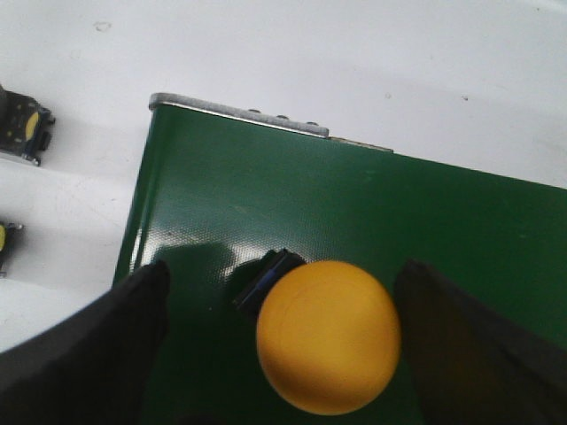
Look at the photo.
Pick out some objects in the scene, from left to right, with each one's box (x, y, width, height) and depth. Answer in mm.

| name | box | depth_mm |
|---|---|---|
| black plastic part | [0, 90, 55, 76] | 208 |
| green tray | [116, 94, 451, 331] | 189 |
| black plastic part | [233, 249, 73, 72] | 164 |

